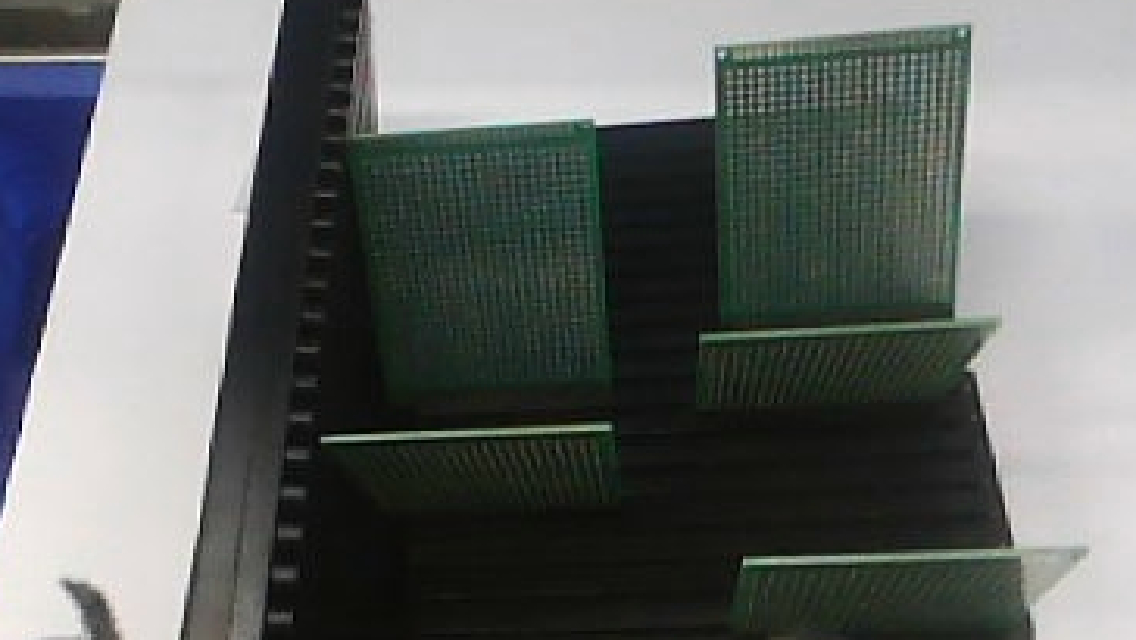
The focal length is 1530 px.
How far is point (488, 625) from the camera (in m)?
0.36
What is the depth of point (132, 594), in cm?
39.4
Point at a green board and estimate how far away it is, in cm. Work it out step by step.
Position in the image: (841, 126)
Edges: (716, 177), (959, 177)
Apparent size = 959 - 716 = 243 px
True size ~ 6.0 cm
Depth = focal length * true size / apparent size = 1530 * 6.0 / 243 = 37.8 cm
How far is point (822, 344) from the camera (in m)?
0.33
